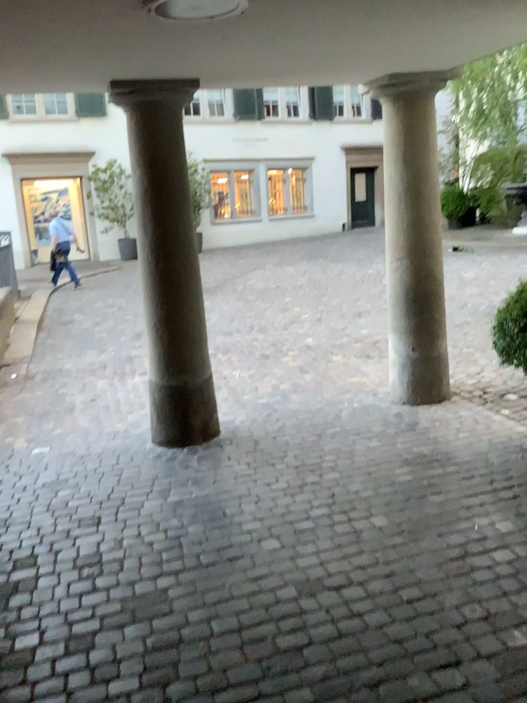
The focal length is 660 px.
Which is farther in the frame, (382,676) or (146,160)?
(146,160)

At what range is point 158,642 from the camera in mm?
2315

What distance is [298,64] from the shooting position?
3.24m

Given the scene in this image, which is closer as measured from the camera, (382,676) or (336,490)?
(382,676)

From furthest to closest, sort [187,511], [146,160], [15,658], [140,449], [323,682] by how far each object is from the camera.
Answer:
[140,449] → [146,160] → [187,511] → [15,658] → [323,682]

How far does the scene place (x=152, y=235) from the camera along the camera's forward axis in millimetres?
3966

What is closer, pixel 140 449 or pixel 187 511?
pixel 187 511

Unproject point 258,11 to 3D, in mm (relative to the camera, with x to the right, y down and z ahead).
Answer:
(-19, -1222, 2344)

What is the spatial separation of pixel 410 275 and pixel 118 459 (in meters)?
2.26

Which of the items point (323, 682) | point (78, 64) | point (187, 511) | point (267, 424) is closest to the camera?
point (323, 682)

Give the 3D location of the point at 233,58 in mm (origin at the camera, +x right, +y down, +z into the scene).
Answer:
(-138, -1343, 2992)

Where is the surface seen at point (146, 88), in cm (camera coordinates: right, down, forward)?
(-64, -144, 359)

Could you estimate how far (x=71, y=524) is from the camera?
3.31 meters

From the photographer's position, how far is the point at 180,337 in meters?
4.11

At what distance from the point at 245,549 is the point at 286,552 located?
18 cm

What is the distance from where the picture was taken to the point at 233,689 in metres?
2.06

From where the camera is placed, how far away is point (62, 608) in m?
2.58

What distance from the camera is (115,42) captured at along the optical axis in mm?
2634

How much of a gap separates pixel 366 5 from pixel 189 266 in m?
2.05

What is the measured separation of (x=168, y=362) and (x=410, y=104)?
2.25 meters

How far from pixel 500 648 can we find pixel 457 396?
2.83 m

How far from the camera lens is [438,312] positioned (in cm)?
456

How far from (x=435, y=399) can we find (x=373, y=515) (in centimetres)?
174
